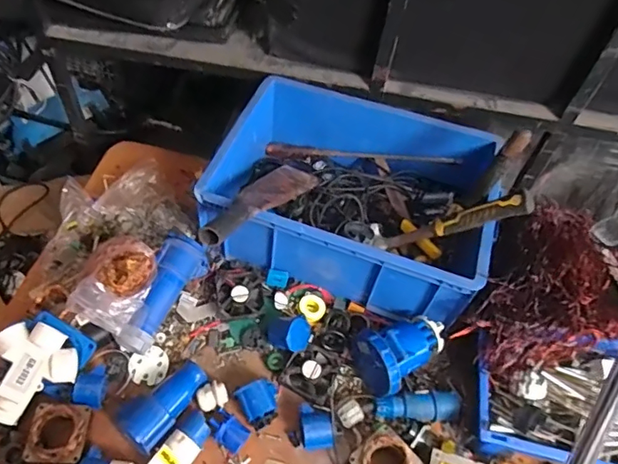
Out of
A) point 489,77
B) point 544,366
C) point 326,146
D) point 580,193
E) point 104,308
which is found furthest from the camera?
point 580,193

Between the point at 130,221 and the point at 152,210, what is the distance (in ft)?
0.16

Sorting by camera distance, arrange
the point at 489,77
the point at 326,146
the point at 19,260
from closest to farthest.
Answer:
the point at 489,77, the point at 326,146, the point at 19,260

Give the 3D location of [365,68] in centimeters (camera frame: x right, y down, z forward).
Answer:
(11.3, -33.2, 103.0)

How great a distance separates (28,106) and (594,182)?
1.65 metres

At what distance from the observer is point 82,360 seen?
0.77 m

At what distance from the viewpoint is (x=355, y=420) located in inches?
30.76

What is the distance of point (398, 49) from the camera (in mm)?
967

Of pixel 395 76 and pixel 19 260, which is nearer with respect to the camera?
pixel 395 76

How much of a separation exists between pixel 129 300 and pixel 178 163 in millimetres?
421

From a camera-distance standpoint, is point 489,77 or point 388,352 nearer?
point 388,352

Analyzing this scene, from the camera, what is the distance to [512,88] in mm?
1015

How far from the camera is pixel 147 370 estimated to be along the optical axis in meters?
0.82

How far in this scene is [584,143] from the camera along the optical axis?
136.0 cm

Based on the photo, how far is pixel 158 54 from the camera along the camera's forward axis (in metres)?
1.07

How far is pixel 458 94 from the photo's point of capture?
1039mm

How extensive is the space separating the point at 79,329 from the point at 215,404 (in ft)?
0.88

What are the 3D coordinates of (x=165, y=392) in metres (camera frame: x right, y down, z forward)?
(-0.222, 0.249, 0.762)

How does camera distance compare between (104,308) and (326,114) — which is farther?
(326,114)

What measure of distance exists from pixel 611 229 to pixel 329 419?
617 millimetres

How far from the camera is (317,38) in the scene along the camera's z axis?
1.02m

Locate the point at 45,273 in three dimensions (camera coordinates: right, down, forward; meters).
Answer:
(-0.494, 0.077, 0.904)

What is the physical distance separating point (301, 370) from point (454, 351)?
0.906 ft
